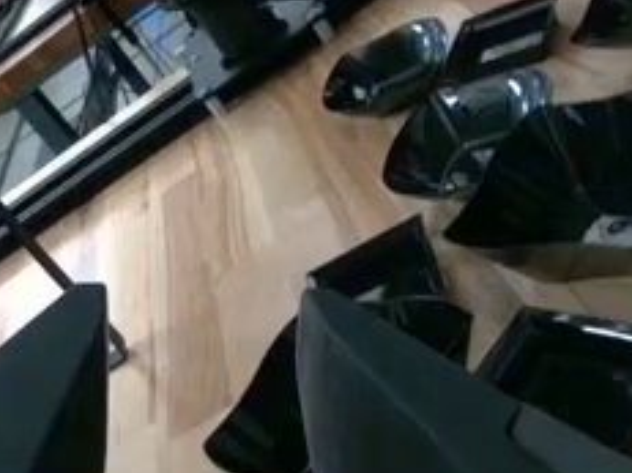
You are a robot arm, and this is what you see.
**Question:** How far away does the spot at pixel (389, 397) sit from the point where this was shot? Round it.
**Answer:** about 8 centimeters

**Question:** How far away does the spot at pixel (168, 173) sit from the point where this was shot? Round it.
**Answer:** about 72 centimeters

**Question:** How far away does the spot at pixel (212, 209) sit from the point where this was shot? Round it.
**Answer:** about 61 centimeters

